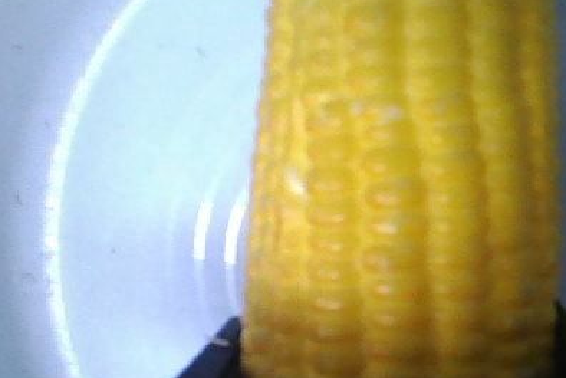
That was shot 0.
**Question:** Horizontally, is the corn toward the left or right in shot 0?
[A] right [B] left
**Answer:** [A] right

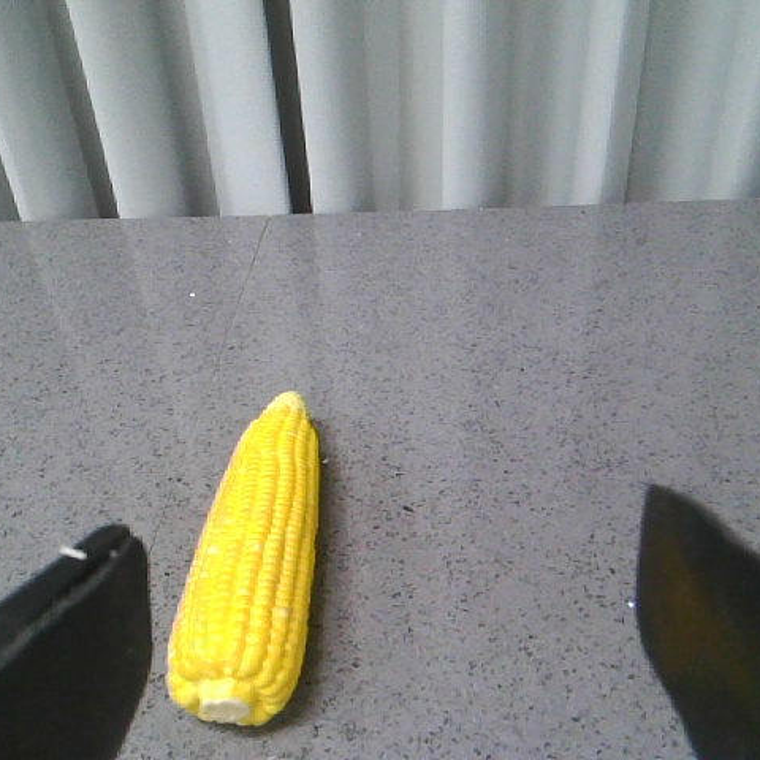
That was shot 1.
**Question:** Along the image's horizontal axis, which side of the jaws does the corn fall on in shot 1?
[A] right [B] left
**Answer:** [B] left

